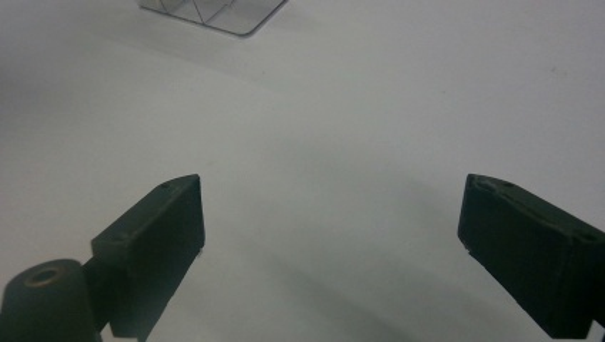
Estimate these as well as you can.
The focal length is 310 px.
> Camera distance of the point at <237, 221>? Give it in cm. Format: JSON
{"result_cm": 15}
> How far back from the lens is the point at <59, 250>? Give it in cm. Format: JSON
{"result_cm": 15}
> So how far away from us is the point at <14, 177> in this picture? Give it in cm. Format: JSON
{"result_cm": 18}
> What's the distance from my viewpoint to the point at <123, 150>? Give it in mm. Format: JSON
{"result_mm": 180}
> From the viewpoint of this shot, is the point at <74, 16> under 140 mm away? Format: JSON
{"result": false}
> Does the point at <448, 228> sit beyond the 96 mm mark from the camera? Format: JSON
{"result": true}
